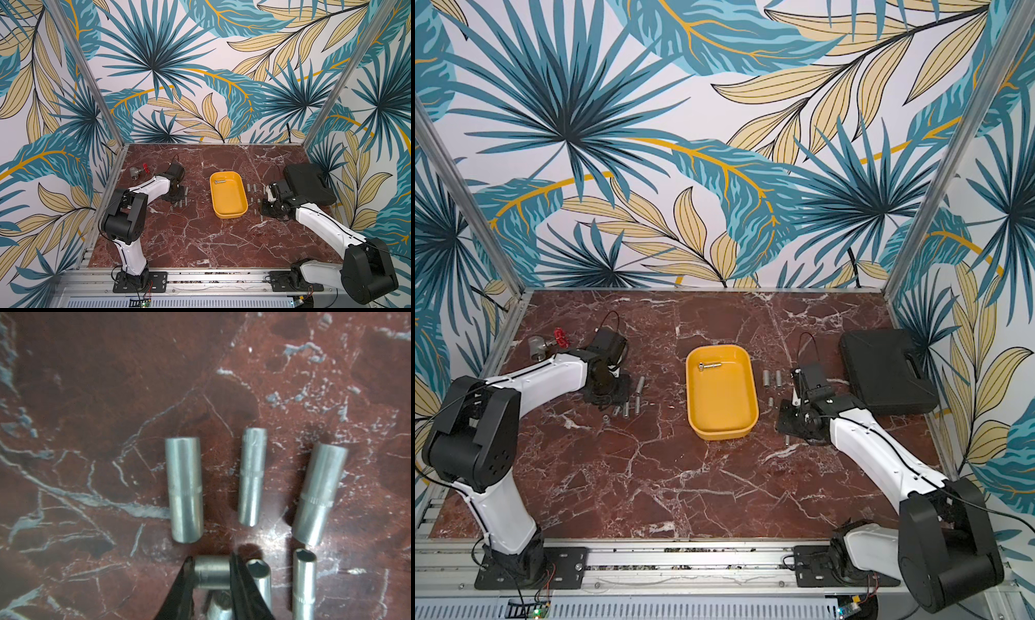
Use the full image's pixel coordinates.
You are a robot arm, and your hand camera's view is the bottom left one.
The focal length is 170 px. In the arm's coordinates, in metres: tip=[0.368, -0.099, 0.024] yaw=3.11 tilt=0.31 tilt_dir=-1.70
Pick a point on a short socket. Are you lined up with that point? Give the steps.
Short socket: at (212, 574)
Going straight down, the gripper lands at: (212, 563)
Offset right in the picture ≈ 0.000 m
Offset up in the picture ≈ -0.002 m
Picture right, in the arm's axes = (cos(yaw), sin(yaw)) = (cos(3.11), sin(3.11)) = (-1.000, 0.032)
Picture up, in the arm's axes = (-sin(yaw), cos(yaw)) = (-0.032, -1.000)
Move = offset right * picture right + offset up * picture up = 0.000 * (-1.000, 0.032) + (-0.002) * (-0.032, -1.000) = (0.000, 0.002) m
Target = tip + move = (0.368, -0.099) + (0.000, 0.002) = (0.368, -0.097) m
Length of the move = sqrt(0.000^2 + 0.002^2) = 0.002 m
Lined up (within 0.02 m)? 0.002 < 0.02, so yes
